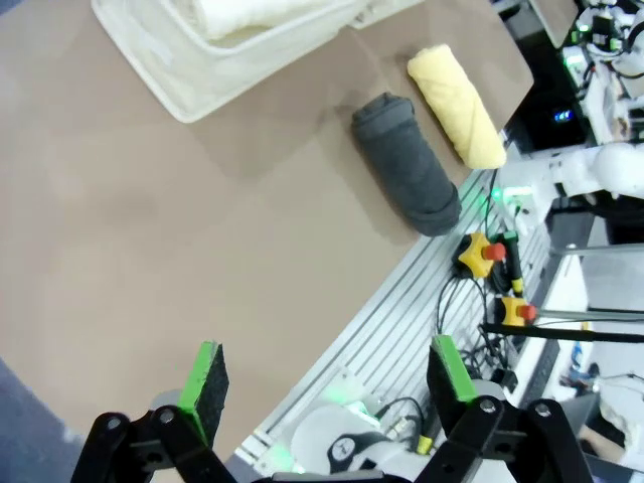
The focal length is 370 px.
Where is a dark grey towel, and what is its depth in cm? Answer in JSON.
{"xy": [413, 175], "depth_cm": 45.2}
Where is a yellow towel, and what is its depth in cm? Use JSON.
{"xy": [450, 95], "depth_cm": 51.6}
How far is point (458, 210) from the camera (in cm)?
47.7
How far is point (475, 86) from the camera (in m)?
0.65
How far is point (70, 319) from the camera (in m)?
0.30
